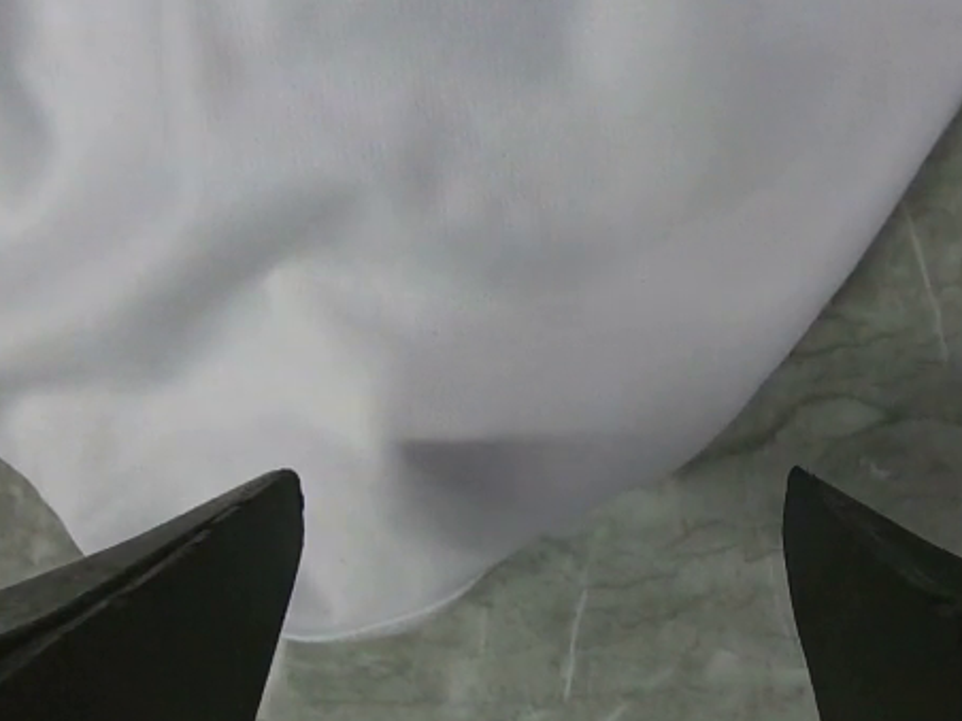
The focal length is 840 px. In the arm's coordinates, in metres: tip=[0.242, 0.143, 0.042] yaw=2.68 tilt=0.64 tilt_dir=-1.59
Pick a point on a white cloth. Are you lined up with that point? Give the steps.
White cloth: at (439, 203)
Spot straight below the gripper: (589, 436)
Error right in the picture ≈ -0.029 m
Error up in the picture ≈ 0.048 m
Picture right, in the arm's axes = (cos(yaw), sin(yaw)) = (cos(2.68), sin(2.68)) = (-0.895, 0.445)
Picture up, in the arm's axes = (-sin(yaw), cos(yaw)) = (-0.445, -0.895)
Move = error right × picture right + error up × picture up = -0.029 × (-0.895, 0.445) + 0.048 × (-0.445, -0.895) = (0.005, -0.056) m
Goal = tip + move = (0.242, 0.143) + (0.005, -0.056) = (0.247, 0.087) m
Distance to move = √(0.005² + (-0.056)²) = 0.056 m
Lined up (within 0.02 m)? 0.056 ≥ 0.02, so no
